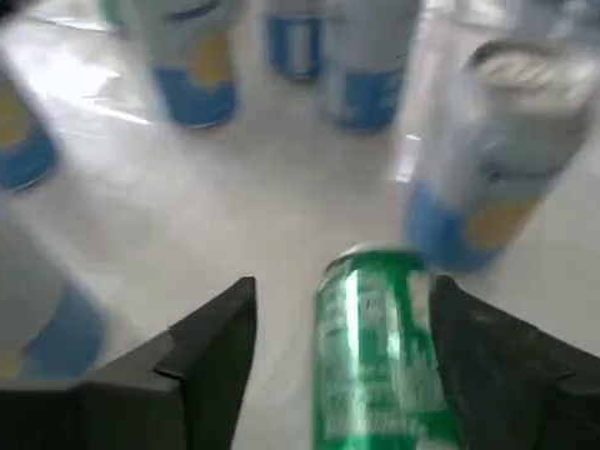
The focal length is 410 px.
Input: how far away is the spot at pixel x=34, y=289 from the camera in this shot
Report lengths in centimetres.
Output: Looks like 17.0 centimetres.
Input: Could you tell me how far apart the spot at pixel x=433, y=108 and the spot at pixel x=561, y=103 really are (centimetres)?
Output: Roughly 20.1 centimetres.
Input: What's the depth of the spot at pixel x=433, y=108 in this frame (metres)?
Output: Roughly 0.354 metres from the viewpoint.
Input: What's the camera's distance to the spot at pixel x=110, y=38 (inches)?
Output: Its depth is about 16.5 inches.
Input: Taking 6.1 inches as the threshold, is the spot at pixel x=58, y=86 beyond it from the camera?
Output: Yes
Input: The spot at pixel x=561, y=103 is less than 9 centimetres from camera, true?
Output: No
